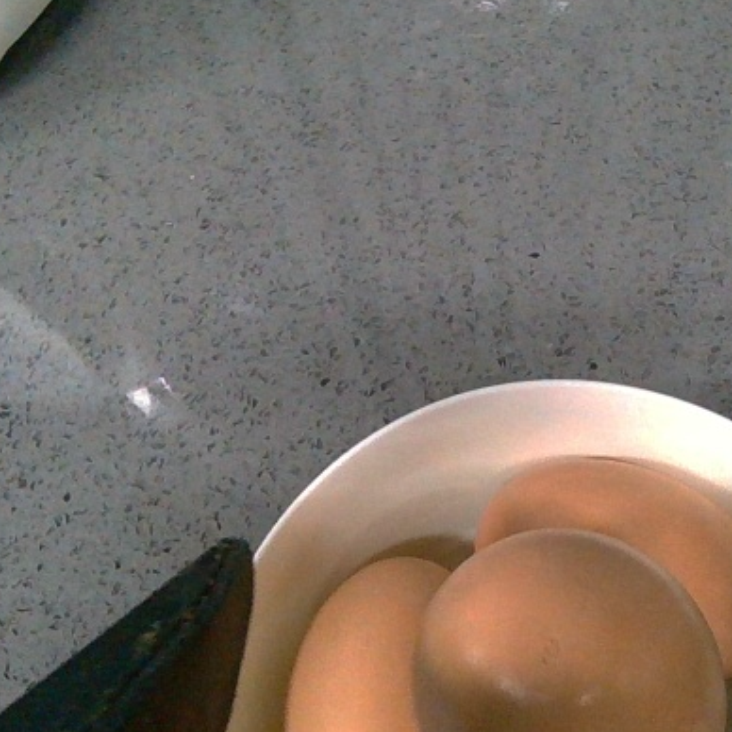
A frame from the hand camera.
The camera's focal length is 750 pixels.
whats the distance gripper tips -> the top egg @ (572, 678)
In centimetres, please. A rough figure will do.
2 centimetres
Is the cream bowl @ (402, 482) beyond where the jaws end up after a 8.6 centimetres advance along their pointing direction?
no
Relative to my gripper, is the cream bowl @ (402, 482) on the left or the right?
left
